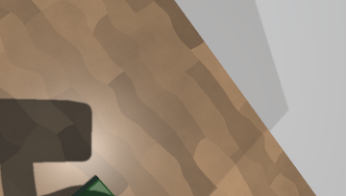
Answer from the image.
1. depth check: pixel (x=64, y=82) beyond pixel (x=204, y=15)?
nope
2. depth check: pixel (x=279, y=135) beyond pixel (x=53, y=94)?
yep
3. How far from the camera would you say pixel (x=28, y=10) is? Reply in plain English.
Pixel (x=28, y=10) sits about 0.237 m away.
